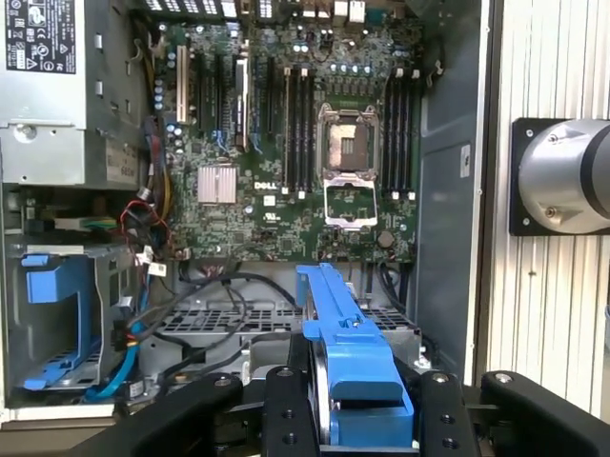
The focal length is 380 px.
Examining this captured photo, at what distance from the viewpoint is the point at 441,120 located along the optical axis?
1.404 ft

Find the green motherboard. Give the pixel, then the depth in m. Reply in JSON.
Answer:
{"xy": [287, 190], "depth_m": 0.451}

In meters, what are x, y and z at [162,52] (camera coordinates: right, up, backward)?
(-0.166, 0.212, -0.438)

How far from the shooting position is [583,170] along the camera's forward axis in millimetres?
430

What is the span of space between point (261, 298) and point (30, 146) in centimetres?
29.7

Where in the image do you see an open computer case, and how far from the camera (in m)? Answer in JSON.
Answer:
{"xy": [447, 190], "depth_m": 0.402}

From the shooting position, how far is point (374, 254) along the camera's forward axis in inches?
19.19

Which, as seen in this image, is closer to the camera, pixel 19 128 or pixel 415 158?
pixel 19 128

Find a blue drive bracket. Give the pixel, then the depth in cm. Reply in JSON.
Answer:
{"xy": [84, 314], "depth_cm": 35.8}

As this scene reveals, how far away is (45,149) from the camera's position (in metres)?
0.299

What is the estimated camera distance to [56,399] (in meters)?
0.310

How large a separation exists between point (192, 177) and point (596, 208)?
0.478 m

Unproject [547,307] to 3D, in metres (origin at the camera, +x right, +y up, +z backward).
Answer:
(0.355, -0.107, -0.546)

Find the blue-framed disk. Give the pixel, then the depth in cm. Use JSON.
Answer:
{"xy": [352, 366], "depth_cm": 10.5}

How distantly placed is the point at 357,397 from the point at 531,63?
587mm

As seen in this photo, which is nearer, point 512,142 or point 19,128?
point 19,128

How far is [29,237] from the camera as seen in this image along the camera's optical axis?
1.050 ft

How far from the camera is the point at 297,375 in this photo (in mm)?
109

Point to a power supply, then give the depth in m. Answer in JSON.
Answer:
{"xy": [52, 86], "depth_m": 0.295}

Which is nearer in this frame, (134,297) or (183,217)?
(134,297)

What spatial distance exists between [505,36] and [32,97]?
1.299ft

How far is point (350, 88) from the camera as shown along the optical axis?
46.2cm
